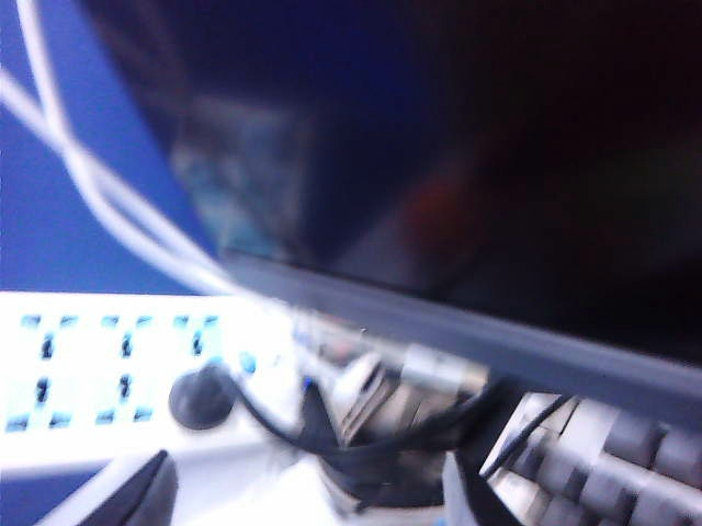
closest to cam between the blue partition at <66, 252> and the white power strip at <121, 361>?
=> The nearer one is the white power strip.
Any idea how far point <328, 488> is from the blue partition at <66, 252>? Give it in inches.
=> Somewhere around 9.9 in.
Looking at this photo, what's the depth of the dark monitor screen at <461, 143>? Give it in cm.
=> That's 7.9 cm.
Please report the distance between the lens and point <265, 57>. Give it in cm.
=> It's 9.7 cm away.
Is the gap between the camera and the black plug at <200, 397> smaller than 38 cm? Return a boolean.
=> True
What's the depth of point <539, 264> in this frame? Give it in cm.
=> 8.4 cm or so.
